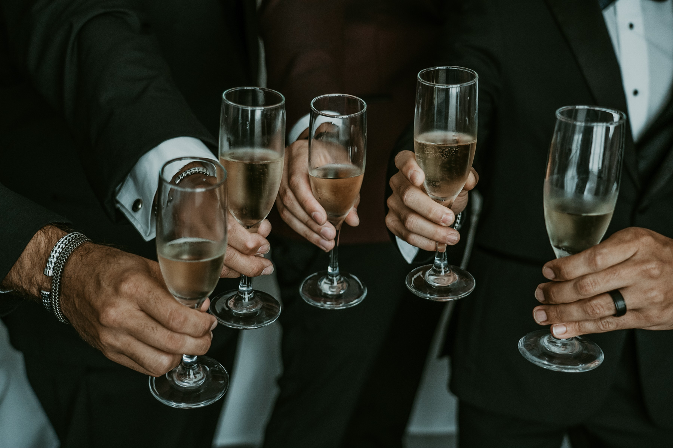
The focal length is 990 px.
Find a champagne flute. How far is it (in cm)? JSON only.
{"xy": [577, 212], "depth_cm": 75.2}
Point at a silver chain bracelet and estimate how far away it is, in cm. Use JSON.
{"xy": [58, 271], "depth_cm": 76.2}
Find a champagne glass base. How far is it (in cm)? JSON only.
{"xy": [561, 352], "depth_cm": 81.2}
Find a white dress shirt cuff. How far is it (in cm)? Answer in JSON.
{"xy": [148, 181], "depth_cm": 82.1}
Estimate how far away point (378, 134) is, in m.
1.11
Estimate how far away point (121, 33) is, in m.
0.90
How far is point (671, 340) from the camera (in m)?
0.94
